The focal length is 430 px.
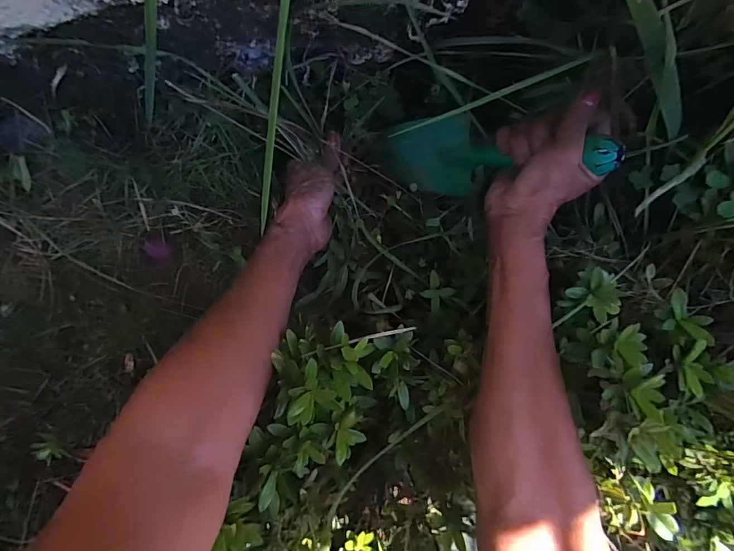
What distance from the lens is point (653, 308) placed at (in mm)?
311

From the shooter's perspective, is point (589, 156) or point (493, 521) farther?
point (589, 156)

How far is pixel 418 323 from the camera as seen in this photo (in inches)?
14.37

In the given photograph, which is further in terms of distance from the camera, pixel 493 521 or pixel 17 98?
pixel 17 98

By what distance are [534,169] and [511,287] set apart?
0.09 m

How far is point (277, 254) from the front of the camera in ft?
1.07

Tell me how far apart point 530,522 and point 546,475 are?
0.092 ft

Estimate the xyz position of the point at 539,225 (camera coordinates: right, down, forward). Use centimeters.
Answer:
(12.4, -3.6, 30.8)

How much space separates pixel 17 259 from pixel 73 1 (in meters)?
0.26

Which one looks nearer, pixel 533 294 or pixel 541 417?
pixel 541 417

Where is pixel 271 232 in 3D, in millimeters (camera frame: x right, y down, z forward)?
(-77, -35, 343)

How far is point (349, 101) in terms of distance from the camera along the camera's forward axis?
373 mm

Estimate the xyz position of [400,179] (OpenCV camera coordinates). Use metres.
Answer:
(0.034, -0.099, 0.439)

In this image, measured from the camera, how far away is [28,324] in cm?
38.8

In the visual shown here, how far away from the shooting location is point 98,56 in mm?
300

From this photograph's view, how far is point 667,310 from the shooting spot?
1.003ft

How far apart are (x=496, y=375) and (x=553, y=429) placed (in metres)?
0.05

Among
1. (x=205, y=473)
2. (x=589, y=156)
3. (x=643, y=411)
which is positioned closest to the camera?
(x=205, y=473)

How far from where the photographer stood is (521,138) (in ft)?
1.05

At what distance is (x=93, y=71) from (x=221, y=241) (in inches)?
6.36

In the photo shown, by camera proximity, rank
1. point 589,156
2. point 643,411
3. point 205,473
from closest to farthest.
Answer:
point 205,473 → point 643,411 → point 589,156

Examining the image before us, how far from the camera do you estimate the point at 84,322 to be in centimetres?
39.2

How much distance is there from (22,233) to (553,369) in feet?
1.45
